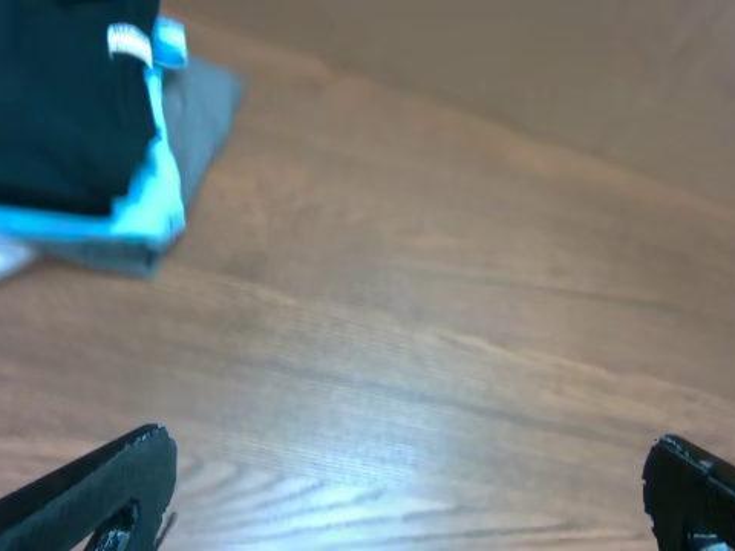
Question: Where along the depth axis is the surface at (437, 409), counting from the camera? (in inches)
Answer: Around 17.8 inches

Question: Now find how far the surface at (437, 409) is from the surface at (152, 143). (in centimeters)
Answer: Around 32.6 centimeters

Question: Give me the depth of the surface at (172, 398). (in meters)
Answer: Around 0.406 meters

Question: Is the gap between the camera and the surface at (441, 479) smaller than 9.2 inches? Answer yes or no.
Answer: No

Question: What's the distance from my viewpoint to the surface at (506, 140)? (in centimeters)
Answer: Around 70.3 centimeters

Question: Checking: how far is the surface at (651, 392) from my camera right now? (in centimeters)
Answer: Around 52.3 centimeters

